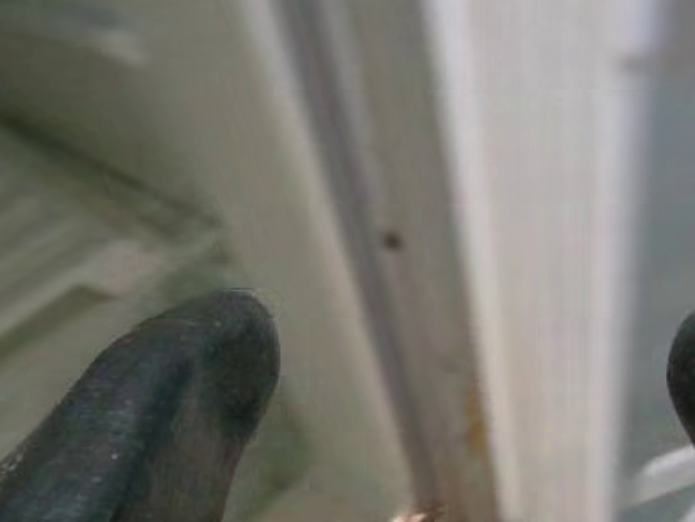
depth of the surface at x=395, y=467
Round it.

18 in

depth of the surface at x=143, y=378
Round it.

3 in

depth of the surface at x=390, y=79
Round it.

10 in

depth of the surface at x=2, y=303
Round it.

14 in

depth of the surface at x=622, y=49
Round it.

7 in

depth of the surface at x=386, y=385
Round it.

15 in

